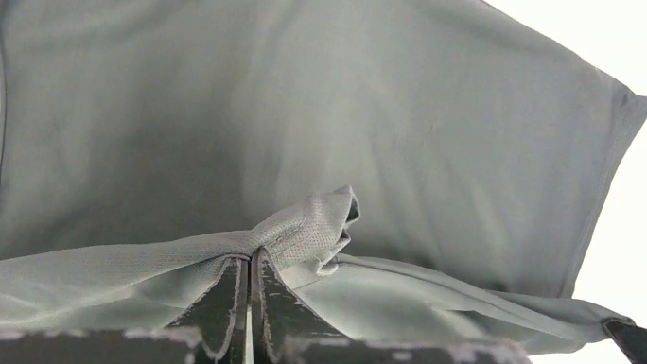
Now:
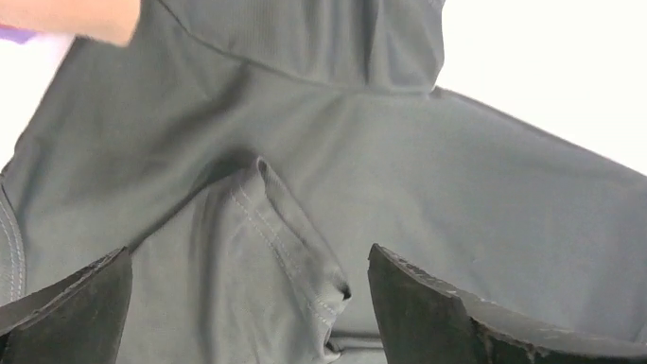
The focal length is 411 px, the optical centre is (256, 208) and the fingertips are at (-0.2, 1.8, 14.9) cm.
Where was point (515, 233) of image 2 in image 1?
[469, 101]
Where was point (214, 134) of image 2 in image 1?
out of view
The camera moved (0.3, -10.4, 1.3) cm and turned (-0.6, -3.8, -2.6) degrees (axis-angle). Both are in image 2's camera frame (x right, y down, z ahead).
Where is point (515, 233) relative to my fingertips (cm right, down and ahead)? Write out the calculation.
Same point in image 1: (469, 101)
Lens distortion: small
With the camera's turn undone = (469, 101) rotated by (0.6, 3.8, 2.6) degrees = (511, 103)
Disparity in y = 103 − 233 = -130 px
Pixels from centre = 103 − 208 = -105 px
Depth = (focal length × move down − pixels from centre × move ahead) / disparity = (411 × (-10.4) − (-105) × 1.3) / (-130) = (-4274.4 − (-136.5)) / (-130) = -4137.9 / (-130) = 31.8 cm
Right of the camera ≈ 20.3 cm
Down from the camera ≈ 1.9 cm
Offset = (right, down, depth) − fingertips = (20.3, 1.9, 31.8) − (-0.2, 1.8, 14.9) = (20.5, 0.1, 16.9) cm
Would the fingertips close on that exact spot? no
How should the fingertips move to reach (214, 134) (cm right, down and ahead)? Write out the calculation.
Same point in image 1: out of view, so can't triangulate
Depth by eye ≈ 21.8 cm
Right of the camera = (x − centre x) × depth / focal length = (214 − 256) × 21.8 / 411 = -2.2 cm
Down from the camera = (y − centre y) × depth / focal length = (134 − 208) × 21.8 / 411 = -3.9 cm
Offset = (right, down, depth) − fingertips = (-2.2, -3.9, 21.8) − (-0.2, 1.8, 14.9) = (-2.0, -5.7, 6.9) cm
Would the fingertips close on that exact spot? no
